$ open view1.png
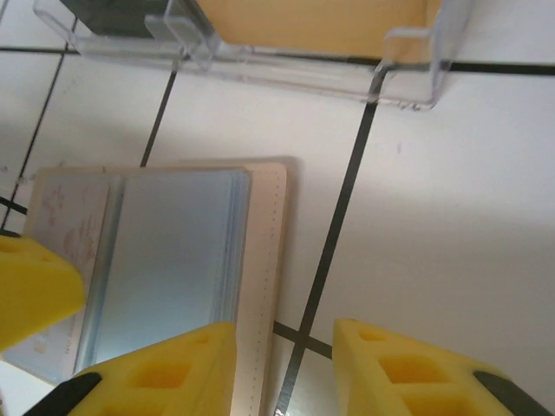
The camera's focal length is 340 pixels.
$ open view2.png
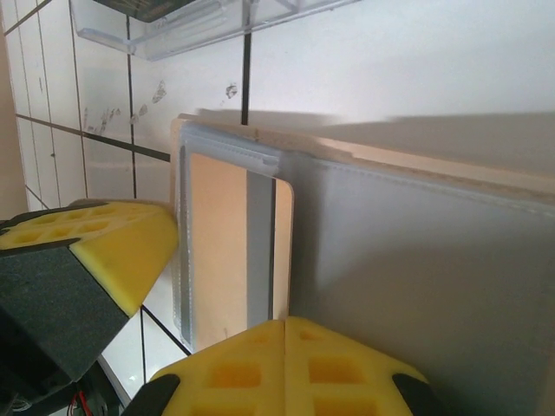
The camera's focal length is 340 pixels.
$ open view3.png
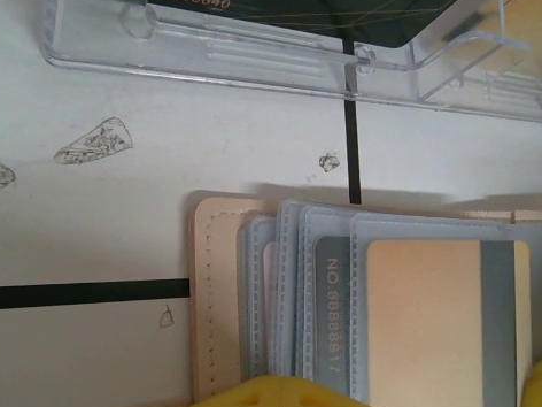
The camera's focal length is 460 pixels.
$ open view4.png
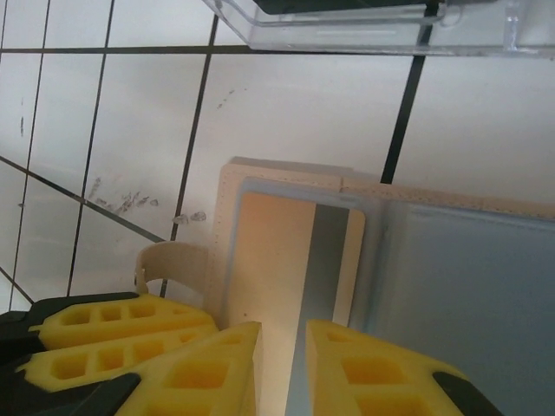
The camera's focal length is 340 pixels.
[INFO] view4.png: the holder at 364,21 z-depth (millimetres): 117
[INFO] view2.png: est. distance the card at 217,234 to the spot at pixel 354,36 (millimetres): 71
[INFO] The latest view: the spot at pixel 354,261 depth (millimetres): 112
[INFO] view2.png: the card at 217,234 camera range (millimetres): 115
